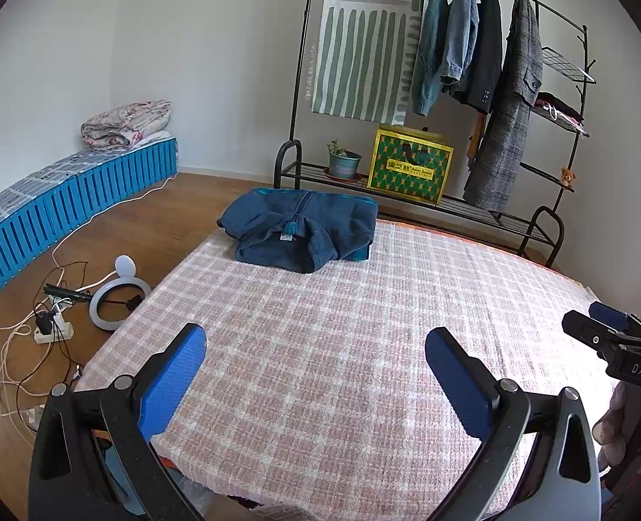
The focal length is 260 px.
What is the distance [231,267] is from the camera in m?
0.502

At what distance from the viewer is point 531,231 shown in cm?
119.1

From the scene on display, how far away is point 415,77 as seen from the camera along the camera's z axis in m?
0.722

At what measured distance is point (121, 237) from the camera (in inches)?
41.32

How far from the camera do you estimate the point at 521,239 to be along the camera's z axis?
133.9 cm

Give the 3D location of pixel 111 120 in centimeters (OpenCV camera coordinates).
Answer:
(-142.5, -94.9, 119.4)

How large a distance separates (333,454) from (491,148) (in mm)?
1082

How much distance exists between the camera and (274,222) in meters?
0.523

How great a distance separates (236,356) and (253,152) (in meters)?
1.596

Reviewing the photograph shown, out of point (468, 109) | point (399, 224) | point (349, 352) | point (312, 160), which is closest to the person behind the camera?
point (349, 352)

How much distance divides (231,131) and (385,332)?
5.578 ft

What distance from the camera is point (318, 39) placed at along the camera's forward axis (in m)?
0.851

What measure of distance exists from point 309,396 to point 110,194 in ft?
5.666

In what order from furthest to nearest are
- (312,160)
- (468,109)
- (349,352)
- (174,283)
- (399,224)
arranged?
1. (312,160)
2. (468,109)
3. (399,224)
4. (174,283)
5. (349,352)

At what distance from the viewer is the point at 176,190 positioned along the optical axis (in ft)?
5.034

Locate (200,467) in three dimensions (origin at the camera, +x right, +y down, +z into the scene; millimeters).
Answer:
(-128, 227, 200)

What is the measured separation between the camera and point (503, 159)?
31.66 inches

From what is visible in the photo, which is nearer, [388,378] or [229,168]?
[388,378]

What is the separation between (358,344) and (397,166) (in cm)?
89.2

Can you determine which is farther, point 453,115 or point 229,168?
point 229,168

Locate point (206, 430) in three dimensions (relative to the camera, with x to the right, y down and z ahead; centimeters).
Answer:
(-13.0, 19.8, 24.0)

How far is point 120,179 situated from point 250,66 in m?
1.111

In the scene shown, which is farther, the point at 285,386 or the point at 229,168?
the point at 229,168
